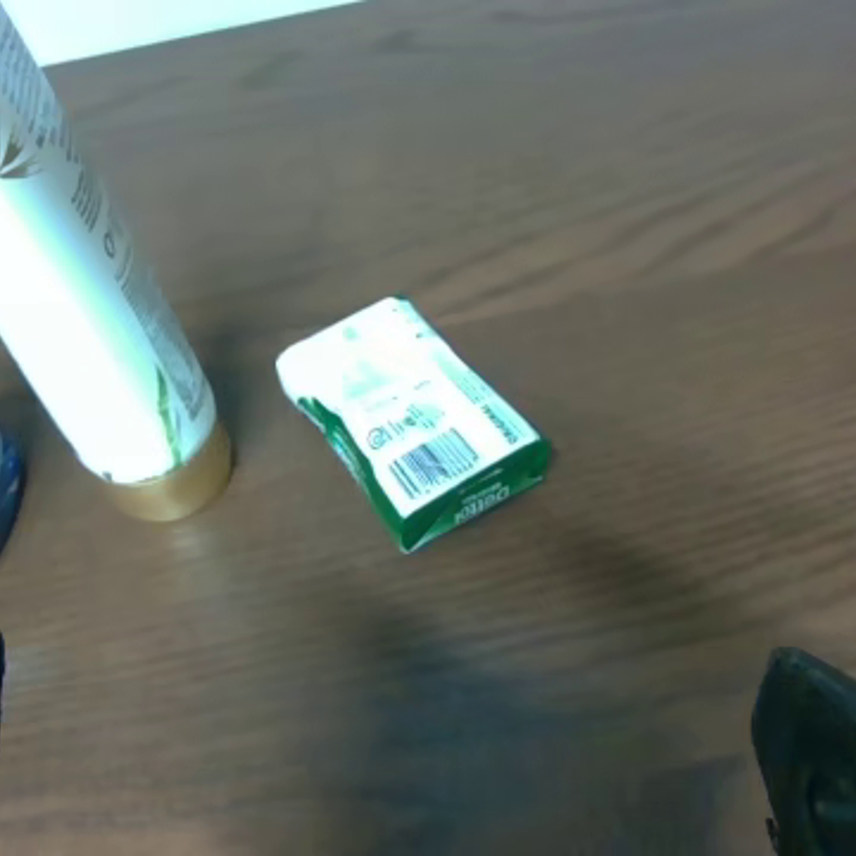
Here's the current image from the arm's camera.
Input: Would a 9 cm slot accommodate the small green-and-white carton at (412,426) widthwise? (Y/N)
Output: Y
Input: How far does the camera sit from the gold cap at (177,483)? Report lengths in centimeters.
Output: 25.5 cm
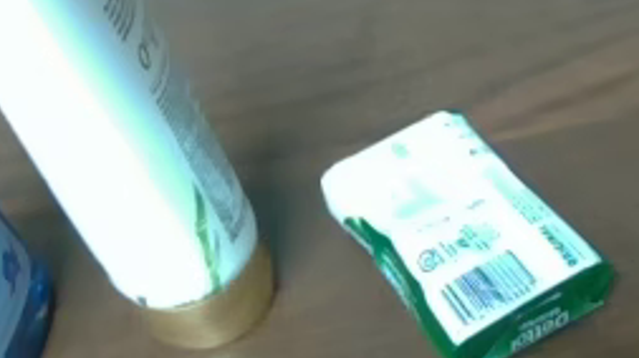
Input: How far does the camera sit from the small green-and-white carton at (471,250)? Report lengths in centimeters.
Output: 24.2 cm
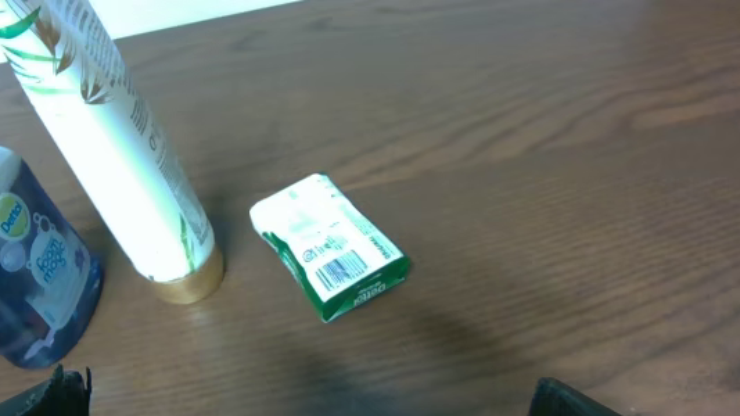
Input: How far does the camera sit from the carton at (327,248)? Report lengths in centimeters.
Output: 24.3 cm
